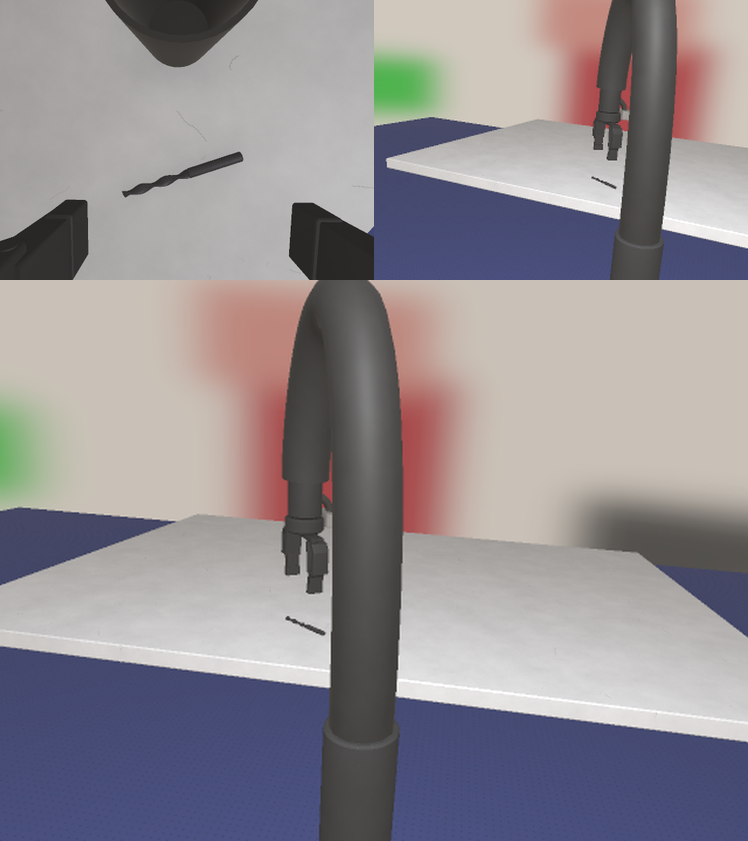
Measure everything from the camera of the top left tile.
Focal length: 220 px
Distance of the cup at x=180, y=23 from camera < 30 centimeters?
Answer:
yes
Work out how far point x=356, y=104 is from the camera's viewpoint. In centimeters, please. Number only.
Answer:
18.8
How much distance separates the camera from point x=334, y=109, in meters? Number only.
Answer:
0.187
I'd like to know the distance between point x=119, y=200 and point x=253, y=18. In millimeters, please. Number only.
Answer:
181
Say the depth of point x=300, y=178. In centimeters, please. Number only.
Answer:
19.0
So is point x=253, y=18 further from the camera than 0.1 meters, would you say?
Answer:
yes
